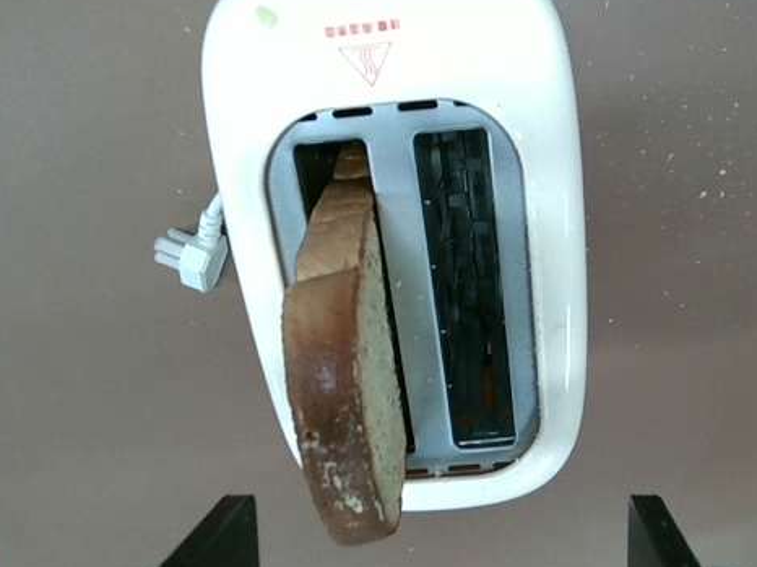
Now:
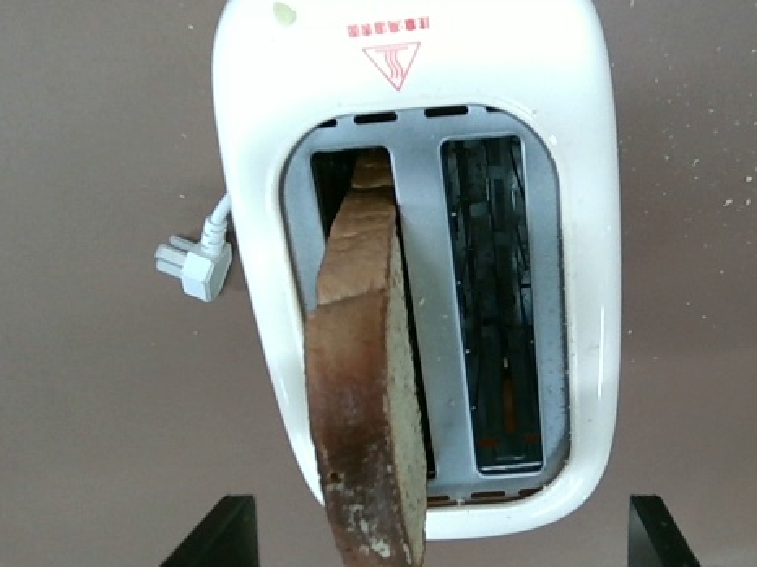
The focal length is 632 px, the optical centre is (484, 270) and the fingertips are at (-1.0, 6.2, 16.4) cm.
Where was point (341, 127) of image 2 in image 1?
[321, 121]
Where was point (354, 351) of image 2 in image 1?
[327, 321]
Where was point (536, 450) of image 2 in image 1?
[510, 426]
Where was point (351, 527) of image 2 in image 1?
[326, 483]
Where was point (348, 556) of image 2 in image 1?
[324, 511]
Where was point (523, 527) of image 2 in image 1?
[498, 498]
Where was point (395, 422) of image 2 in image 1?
[366, 388]
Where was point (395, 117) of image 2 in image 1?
[370, 111]
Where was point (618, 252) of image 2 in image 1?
[582, 237]
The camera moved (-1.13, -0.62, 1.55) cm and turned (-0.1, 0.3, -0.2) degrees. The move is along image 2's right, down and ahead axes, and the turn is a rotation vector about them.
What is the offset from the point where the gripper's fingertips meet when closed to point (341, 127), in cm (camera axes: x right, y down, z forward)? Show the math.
In image 1: (321, 121)
Lens distortion: small
Without the rotation = (321, 121) rotated by (0.1, -0.3, 0.2) degrees = (318, 119)
Parallax in x = 318 − 341 = -23 px
Pixels from centre = 318 − 484 = -166 px
Depth = (focal length × move right − pixels from centre × move ahead) / parallax = (632 × (-1.13) − (-166) × 1.55) / (-23) = (-714.16 − (-257.3)) / (-23) = -456.86 / (-23) = 19.9 cm
Right of the camera = (x − centre x) × depth / focal length = (341 − 484) × 19.9 / 632 = -4.5 cm
Down from the camera = (y − centre y) × depth / focal length = (127 − 270) × 19.9 / 632 = -4.5 cm
Offset = (right, down, depth) − fingertips = (-4.5, -4.5, 19.9) − (-1.0, 6.2, 16.4) = (-3.5, -10.7, 3.5) cm
Between the fingers? no
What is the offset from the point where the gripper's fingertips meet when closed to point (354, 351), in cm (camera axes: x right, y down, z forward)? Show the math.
In image 1: (327, 321)
Lens distortion: small
Without the rotation = (327, 321) rotated by (0.1, -0.3, 0.2) degrees = (323, 319)
Parallax in y = 319 − 351 = -32 px
Pixels from centre = 319 − 270 = 49 px
Depth = (focal length × move down − pixels from centre × move ahead) / parallax = (632 × (-0.62) − 49 × 1.55) / (-32) = (-391.84 − 75.95) / (-32) = -467.79 / (-32) = 14.6 cm
Right of the camera = (x − centre x) × depth / focal length = (354 − 484) × 14.6 / 632 = -3.0 cm
Down from the camera = (y − centre y) × depth / focal length = (351 − 270) × 14.6 / 632 = 1.9 cm
Offset = (right, down, depth) − fingertips = (-3.0, 1.9, 14.6) − (-1.0, 6.2, 16.4) = (-2.0, -4.3, -1.8) cm
Between the fingers? no
